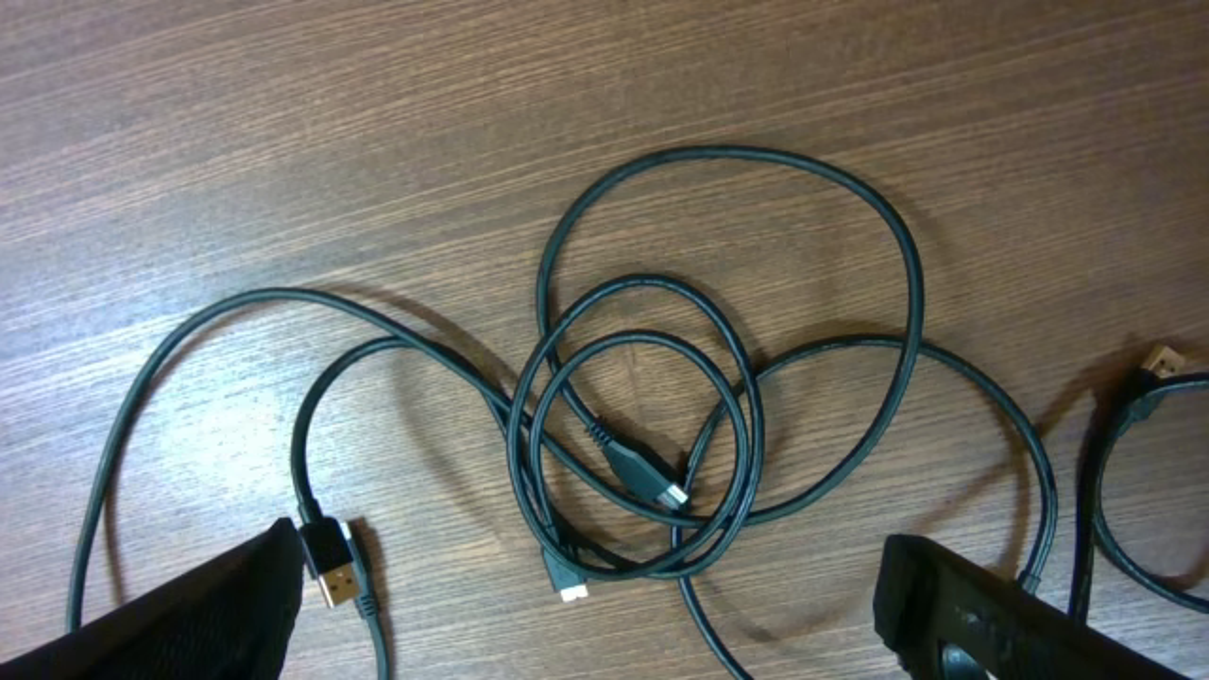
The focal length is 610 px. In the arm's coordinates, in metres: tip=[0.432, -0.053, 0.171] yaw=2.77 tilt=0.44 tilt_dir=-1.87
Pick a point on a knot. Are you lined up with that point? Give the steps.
Knot: pixel (643, 416)
Where the gripper would land: (614, 422)
Offset right in the image ≈ 0.013 m
Offset up in the image ≈ 0.003 m
Image right, in the arm's axes = (cos(yaw), sin(yaw)) = (cos(2.77), sin(2.77)) = (-0.932, 0.363)
Image up, in the arm's axes = (-sin(yaw), cos(yaw)) = (-0.363, -0.932)
Move = offset right × image right + offset up × image up = 0.013 × (-0.932, 0.363) + 0.003 × (-0.363, -0.932) = (-0.013, 0.002) m
Target = tip + move = (0.432, -0.053) + (-0.013, 0.002) = (0.419, -0.051) m
Distance to move = √((-0.013)² + 0.002²) = 0.013 m
Lined up (within 0.02 m)? 0.013 < 0.02, so yes
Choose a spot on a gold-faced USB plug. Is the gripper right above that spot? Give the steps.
Gold-faced USB plug: pixel (331, 560)
Where the gripper would land: (614, 422)
Offset right in the image ≈ -0.126 m
Offset up in the image ≈ -0.062 m
Image right, in the arm's axes = (cos(yaw), sin(yaw)) = (cos(2.77), sin(2.77)) = (-0.932, 0.363)
Image up, in the arm's axes = (-sin(yaw), cos(yaw)) = (-0.363, -0.932)
Move = offset right × image right + offset up × image up = -0.126 × (-0.932, 0.363) + (-0.062) × (-0.363, -0.932) = (0.140, 0.012) m
Target = tip + move = (0.432, -0.053) + (0.140, 0.012) = (0.572, -0.041) m
Distance to move = √(0.140² + 0.012²) = 0.141 m
Lined up (within 0.02 m)? 0.141 ≥ 0.02, so no
